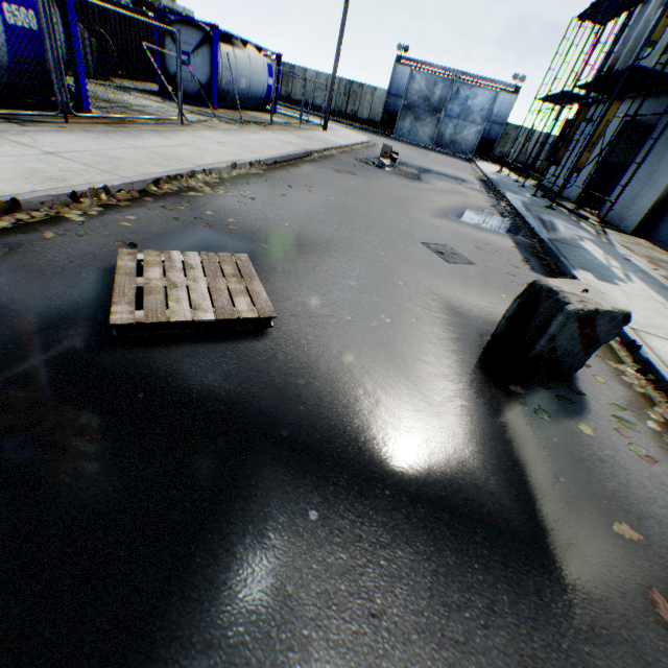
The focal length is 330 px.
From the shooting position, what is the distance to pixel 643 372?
13.4ft

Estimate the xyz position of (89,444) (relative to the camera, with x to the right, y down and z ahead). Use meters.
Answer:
(-1.41, 0.64, 1.93)

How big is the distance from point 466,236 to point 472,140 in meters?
31.5

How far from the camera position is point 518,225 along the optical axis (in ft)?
33.5

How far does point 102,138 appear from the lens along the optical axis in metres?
6.82

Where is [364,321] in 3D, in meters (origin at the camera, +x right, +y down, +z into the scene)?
(0.34, -0.13, 3.70)

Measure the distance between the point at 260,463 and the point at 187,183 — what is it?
594cm

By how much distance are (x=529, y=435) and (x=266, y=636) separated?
242 cm

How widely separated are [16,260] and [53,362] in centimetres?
164

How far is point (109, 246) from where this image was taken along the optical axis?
3.78 meters

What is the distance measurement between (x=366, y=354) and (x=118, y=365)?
2.05 metres

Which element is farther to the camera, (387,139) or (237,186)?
(387,139)

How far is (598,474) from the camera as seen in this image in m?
2.63

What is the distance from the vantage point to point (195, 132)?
9.80m

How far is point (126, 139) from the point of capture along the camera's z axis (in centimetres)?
720

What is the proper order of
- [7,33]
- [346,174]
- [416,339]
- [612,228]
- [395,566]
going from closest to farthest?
[395,566] < [416,339] < [7,33] < [346,174] < [612,228]

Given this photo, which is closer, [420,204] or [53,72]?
[53,72]

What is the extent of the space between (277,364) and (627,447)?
317 centimetres

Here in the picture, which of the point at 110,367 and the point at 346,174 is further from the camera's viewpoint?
the point at 346,174

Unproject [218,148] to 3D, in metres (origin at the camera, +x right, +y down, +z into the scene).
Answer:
(-2.96, -4.76, 8.59)

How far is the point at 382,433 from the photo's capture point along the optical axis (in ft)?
8.13

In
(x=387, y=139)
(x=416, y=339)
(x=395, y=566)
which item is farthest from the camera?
(x=387, y=139)

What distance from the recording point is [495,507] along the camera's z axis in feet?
7.17
